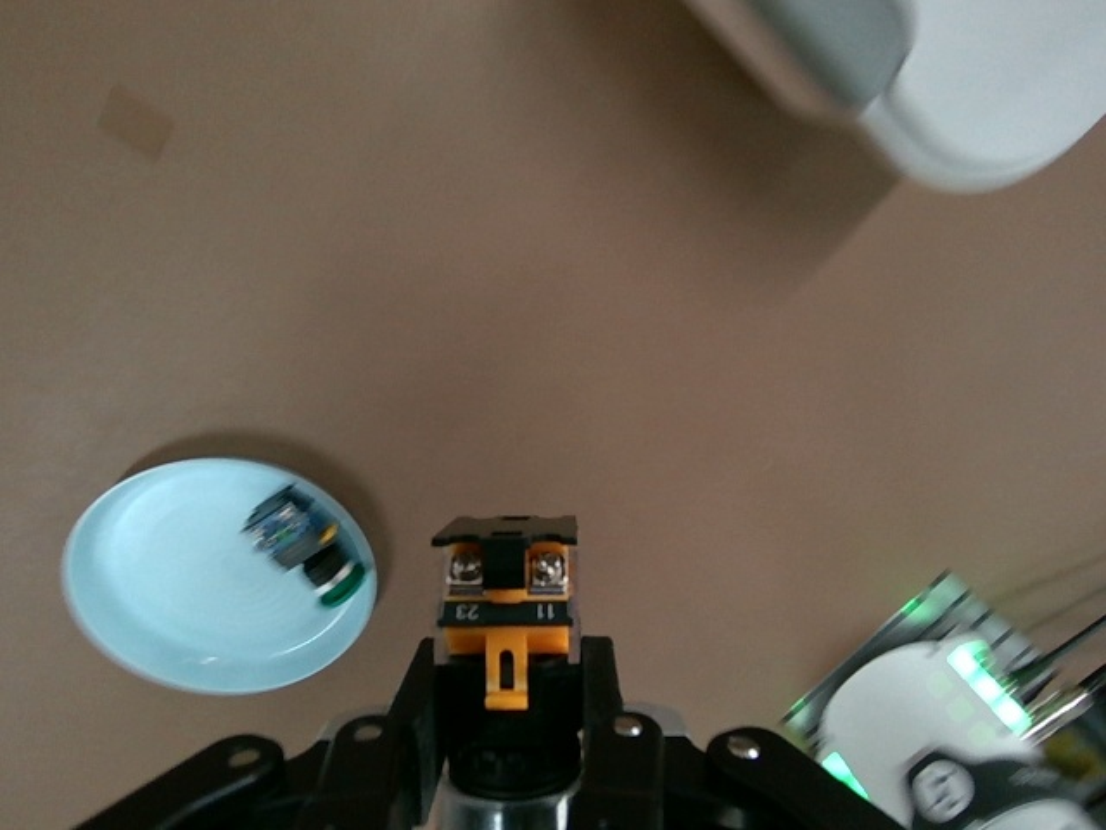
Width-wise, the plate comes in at 0.188m.
